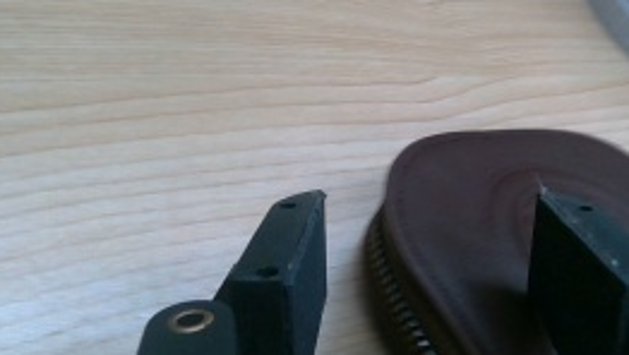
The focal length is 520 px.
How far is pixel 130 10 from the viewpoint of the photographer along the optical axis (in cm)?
18.6

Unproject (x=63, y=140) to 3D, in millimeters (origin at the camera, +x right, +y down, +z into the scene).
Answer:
(-66, -10, 149)

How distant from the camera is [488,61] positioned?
218 mm

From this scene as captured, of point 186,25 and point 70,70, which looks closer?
point 70,70

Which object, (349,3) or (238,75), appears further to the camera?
(349,3)

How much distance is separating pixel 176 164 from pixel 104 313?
0.046 m

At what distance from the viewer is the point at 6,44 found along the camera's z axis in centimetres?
16.5

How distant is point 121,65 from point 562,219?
0.139 meters

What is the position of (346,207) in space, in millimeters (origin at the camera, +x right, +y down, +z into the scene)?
(10, 9, 155)

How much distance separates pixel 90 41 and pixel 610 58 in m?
0.229

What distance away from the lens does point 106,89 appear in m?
0.163

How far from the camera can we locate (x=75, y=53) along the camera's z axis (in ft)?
0.556

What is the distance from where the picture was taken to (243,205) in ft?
0.486

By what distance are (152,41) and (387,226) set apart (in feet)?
0.351

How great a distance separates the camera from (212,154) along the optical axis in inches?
6.17

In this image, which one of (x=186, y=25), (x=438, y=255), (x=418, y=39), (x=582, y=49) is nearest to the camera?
(x=438, y=255)

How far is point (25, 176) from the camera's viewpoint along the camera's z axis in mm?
140

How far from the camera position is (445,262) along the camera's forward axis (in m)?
0.114

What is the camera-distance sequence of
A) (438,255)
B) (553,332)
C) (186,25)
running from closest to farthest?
(553,332), (438,255), (186,25)

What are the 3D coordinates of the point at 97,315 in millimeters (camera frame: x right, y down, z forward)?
(-48, 31, 122)

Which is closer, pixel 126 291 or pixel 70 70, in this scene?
pixel 126 291

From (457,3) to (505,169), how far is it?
0.130 m

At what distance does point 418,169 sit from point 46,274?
0.297ft
